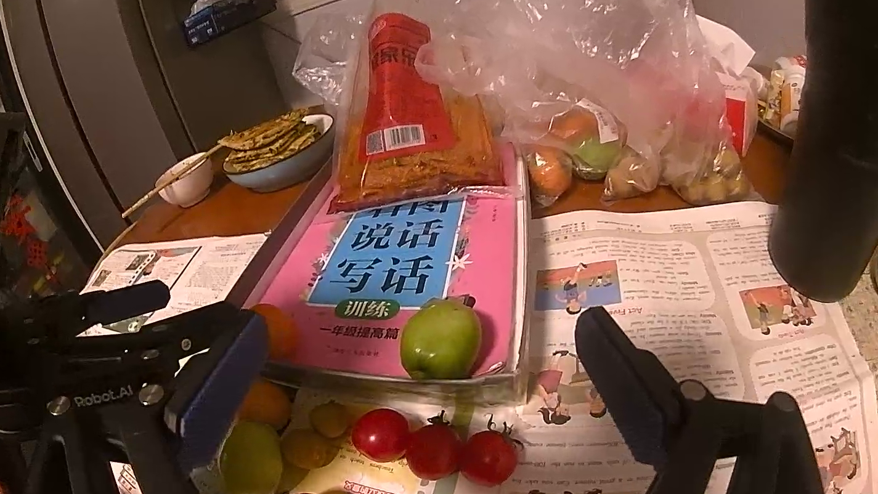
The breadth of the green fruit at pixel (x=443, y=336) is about 4.5 cm.
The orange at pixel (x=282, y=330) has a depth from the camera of 23.0 cm.
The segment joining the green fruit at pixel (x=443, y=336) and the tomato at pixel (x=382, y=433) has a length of 6.3 cm.
